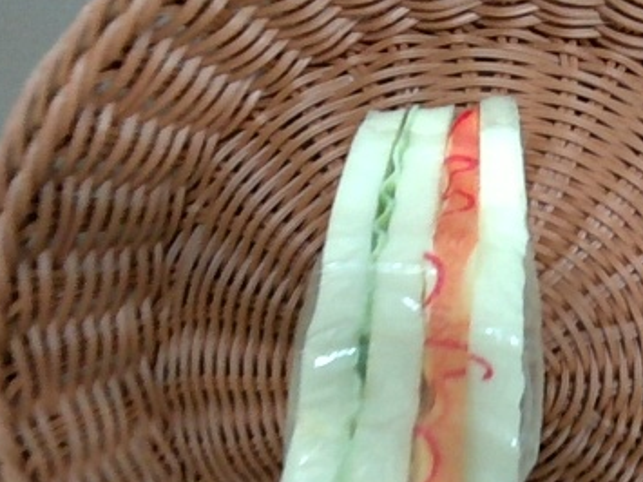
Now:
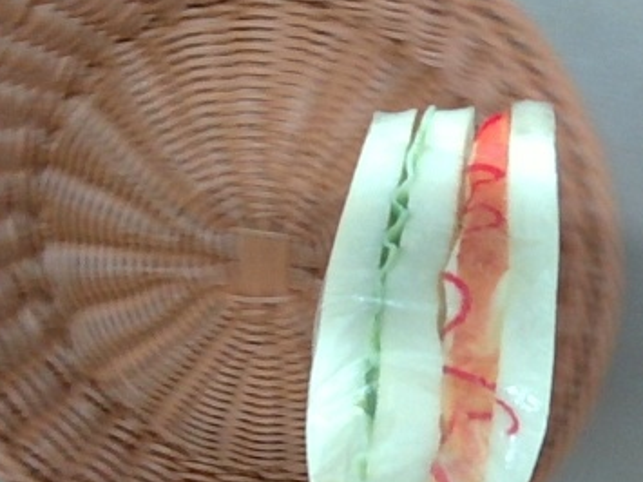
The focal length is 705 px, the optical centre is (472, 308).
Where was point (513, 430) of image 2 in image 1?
moved
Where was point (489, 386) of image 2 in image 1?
moved
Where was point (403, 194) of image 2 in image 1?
moved
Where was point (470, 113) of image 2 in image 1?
moved
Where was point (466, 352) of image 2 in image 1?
moved
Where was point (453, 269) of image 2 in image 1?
moved
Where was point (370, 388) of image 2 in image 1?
moved
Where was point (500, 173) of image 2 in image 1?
moved
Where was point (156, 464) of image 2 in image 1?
out of view
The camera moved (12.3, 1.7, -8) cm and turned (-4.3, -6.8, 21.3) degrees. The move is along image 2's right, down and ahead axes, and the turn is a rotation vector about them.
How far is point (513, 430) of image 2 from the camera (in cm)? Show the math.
Match in image 1: it moved, so can't triangulate
Depth by eye ≈ 13.2 cm
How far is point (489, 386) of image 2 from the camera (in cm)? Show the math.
Match in image 1: it moved, so can't triangulate
Depth by eye ≈ 13.5 cm
